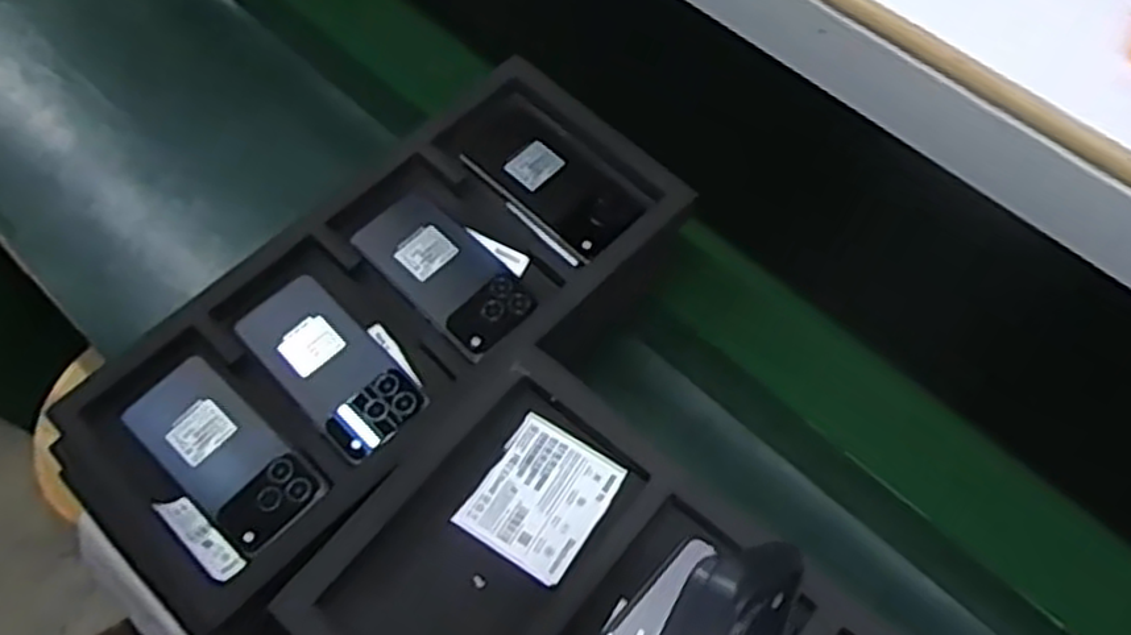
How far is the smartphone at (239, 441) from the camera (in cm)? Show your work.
Edges: (158, 382), (290, 523)
Real size parallel to the image plane ≈ 14.1 cm
Apparent size = √((290 - 158)² + (523 - 382)²) = 193 px
Focal length ≈ 890 px
Depth = focal length × real size / apparent size = 890 × 14.1 / 193 = 65.0 cm
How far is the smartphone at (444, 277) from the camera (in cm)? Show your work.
Edges: (394, 204), (517, 326)
Real size parallel to the image plane ≈ 14.0 cm
Apparent size = √((517 - 394)² + (326 - 204)²) = 173 px
Depth = focal length × real size / apparent size = 890 × 14.0 / 173 = 72.0 cm
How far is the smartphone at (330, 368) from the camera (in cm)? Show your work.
Edges: (273, 294), (396, 435)
Real size parallel to the image plane ≈ 14.3 cm
Apparent size = √((396 - 273)² + (435 - 294)²) = 187 px
Depth = focal length × real size / apparent size = 890 × 14.3 / 187 = 68.1 cm
